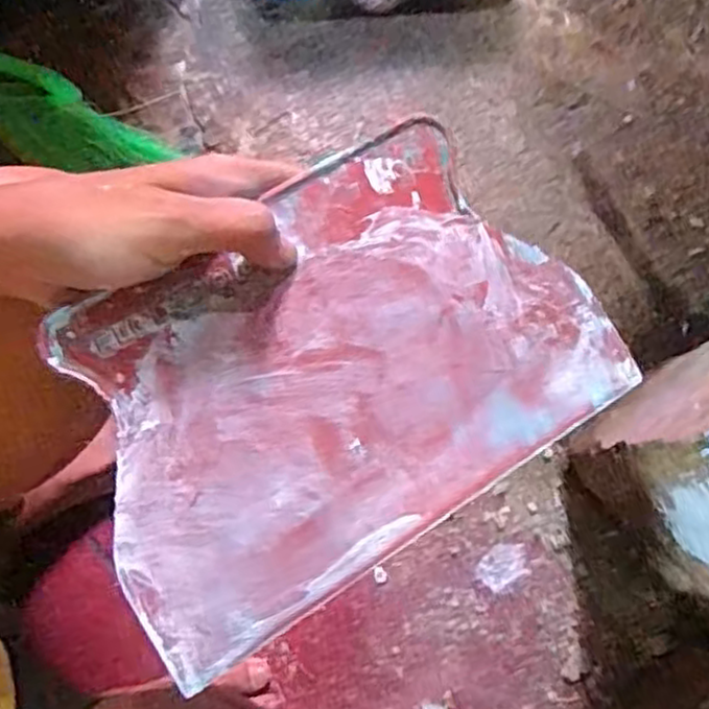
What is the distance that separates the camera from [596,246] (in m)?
0.72

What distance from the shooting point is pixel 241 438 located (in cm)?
28.0

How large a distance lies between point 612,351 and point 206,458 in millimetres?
170

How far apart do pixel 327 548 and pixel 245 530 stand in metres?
0.03

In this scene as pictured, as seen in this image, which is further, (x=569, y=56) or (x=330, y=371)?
(x=569, y=56)

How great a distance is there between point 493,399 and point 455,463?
30 millimetres

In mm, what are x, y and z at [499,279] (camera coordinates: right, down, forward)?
(59, -31, 303)

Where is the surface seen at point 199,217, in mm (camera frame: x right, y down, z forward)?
(-53, -47, 255)

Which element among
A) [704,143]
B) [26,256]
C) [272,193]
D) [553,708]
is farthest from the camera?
[704,143]

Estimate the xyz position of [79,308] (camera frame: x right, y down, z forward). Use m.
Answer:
(-0.101, -0.017, 0.275)

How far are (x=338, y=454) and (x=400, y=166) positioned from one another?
117 millimetres

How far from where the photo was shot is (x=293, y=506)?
283 millimetres

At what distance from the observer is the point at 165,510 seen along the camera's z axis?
10.79 inches

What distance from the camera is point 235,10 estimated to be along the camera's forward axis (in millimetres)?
739

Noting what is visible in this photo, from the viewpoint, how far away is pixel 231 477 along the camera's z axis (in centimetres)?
27.9

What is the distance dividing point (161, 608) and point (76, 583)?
0.41 metres

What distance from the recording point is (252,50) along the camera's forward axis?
73.5cm

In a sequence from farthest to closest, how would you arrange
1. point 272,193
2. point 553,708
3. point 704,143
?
point 704,143 > point 553,708 > point 272,193

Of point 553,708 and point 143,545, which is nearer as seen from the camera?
point 143,545

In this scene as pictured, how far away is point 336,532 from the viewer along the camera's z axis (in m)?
0.28

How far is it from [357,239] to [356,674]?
1.541 feet

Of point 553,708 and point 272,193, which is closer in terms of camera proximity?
point 272,193

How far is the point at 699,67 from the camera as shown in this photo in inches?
30.75
